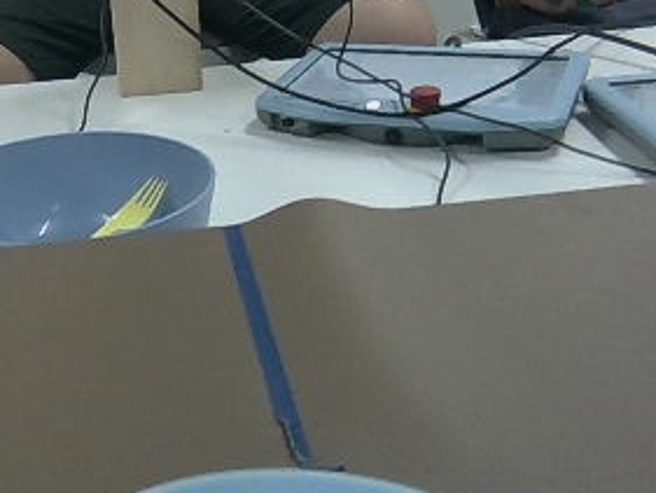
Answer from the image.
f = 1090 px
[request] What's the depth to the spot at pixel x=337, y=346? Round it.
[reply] 0.50 meters.
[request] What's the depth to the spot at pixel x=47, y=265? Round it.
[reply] 0.58 meters.
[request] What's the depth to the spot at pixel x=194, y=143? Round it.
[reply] 1.04 meters.
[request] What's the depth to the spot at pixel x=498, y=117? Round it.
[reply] 0.99 meters.
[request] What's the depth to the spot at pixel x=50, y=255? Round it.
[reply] 0.59 meters.
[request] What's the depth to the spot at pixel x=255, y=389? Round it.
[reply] 0.47 meters.
